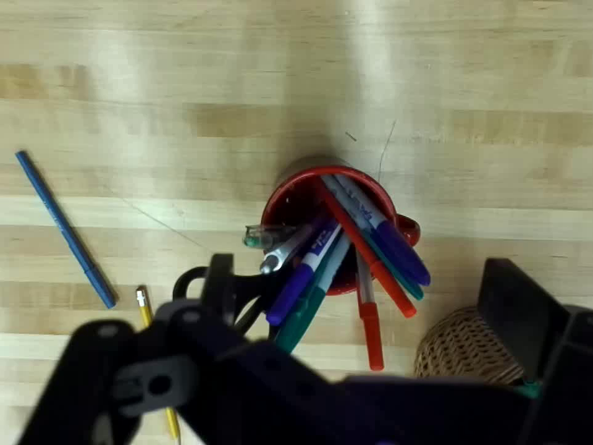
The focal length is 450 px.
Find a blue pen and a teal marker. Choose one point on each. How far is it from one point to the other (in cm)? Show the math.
Blue pen: at (65, 230), depth ≈ 38.2 cm
Teal marker: at (306, 317), depth ≈ 29.0 cm
Difference across the image ≈ 20.4 cm
Depth difference = 38.2 − 29.0 = 9.2 cm
Straight-line distance = √(difference across the image² + depth difference²) = √(20.4² + 9.2²) = 22.4 cm
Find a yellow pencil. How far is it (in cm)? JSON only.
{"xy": [144, 308], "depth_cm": 40.0}
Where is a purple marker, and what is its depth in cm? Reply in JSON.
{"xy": [295, 289], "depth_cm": 28.0}
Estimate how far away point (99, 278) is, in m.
0.40
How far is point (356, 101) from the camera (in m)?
0.35
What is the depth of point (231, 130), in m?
0.36
